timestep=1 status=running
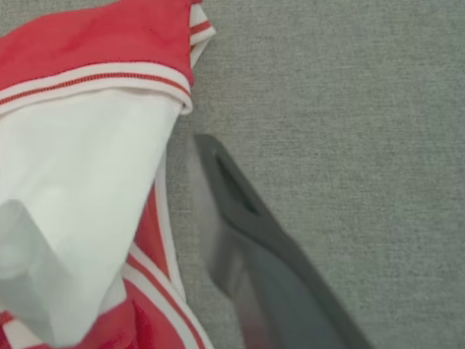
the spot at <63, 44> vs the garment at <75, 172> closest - the garment at <75, 172>
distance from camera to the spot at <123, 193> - 149 mm
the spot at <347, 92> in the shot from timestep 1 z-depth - 226 mm
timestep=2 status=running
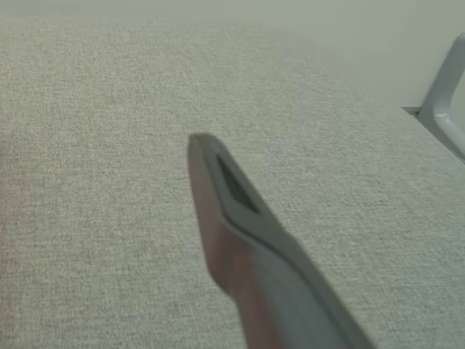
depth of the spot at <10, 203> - 233 mm
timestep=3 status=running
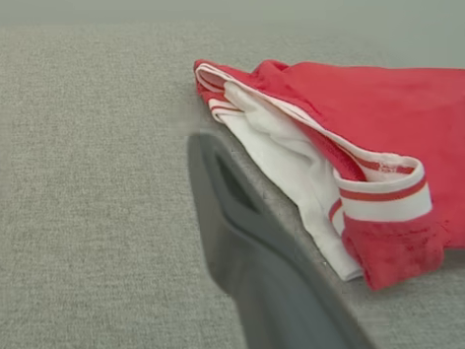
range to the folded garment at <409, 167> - 235 mm
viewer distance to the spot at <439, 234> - 238 mm
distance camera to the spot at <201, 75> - 327 mm
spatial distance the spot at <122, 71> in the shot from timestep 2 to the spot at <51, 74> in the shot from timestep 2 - 57 mm
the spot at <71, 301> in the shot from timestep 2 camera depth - 207 mm
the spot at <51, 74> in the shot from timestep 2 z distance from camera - 334 mm
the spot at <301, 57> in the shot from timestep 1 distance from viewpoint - 231 mm
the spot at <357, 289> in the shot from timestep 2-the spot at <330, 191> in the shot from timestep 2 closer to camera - the spot at <357, 289> in the shot from timestep 2
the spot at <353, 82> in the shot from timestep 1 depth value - 229 mm
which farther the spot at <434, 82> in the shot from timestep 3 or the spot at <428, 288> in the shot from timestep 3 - the spot at <434, 82> in the shot from timestep 3
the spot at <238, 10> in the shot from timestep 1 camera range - 239 mm
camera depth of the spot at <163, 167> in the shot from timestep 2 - 287 mm
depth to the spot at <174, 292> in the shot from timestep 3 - 221 mm
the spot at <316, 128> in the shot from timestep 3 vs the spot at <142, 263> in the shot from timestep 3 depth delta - 36 mm
